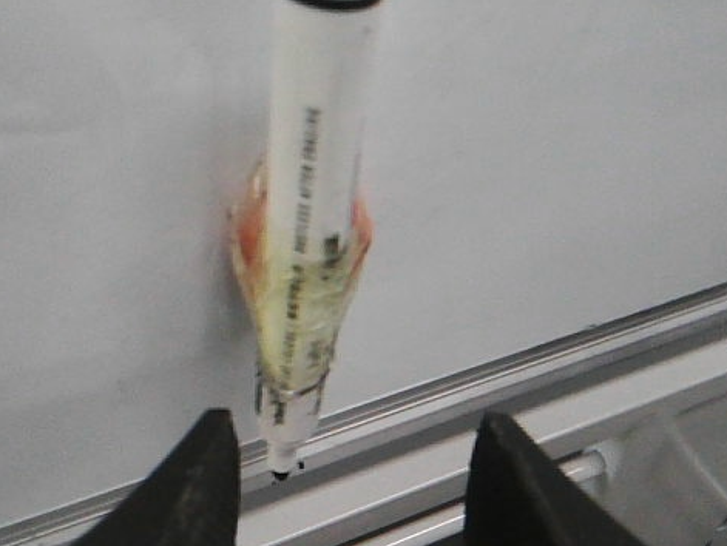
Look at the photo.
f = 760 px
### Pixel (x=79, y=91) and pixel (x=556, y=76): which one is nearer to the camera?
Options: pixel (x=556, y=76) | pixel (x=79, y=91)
pixel (x=79, y=91)

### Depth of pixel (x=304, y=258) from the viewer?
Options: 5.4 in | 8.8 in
5.4 in

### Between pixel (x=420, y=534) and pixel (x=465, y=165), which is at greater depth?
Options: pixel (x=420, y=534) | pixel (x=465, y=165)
pixel (x=420, y=534)

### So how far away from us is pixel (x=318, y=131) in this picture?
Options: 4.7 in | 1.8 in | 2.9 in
4.7 in

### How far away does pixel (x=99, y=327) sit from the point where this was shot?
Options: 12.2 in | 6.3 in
6.3 in

